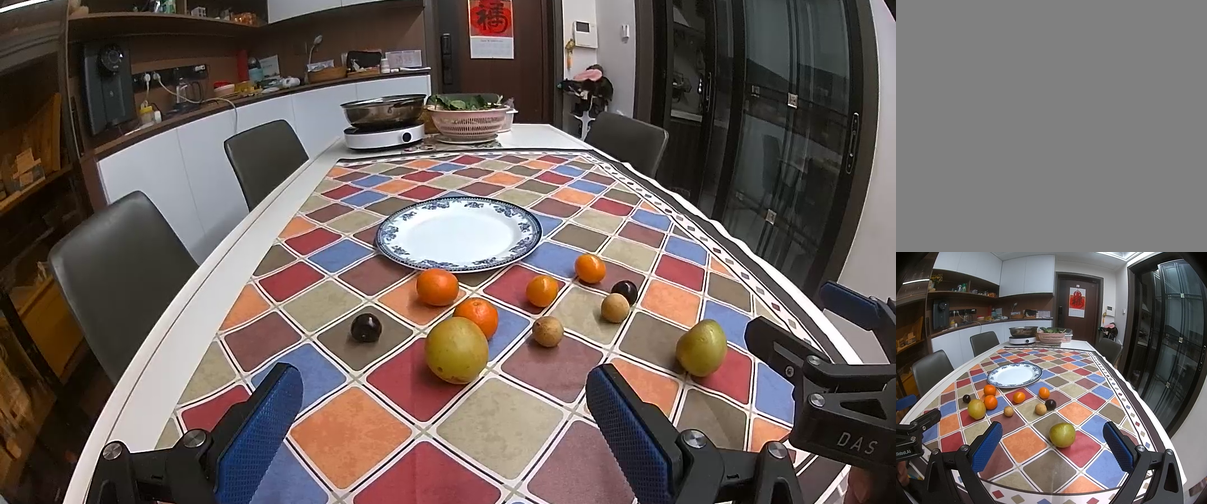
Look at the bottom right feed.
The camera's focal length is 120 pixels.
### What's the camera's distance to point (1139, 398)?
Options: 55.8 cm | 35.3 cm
35.3 cm

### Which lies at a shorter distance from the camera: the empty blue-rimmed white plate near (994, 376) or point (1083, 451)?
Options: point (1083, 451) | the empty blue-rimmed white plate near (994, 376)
point (1083, 451)

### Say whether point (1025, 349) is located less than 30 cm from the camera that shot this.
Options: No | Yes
No

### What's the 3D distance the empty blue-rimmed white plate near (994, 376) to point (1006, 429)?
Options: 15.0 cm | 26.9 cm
26.9 cm

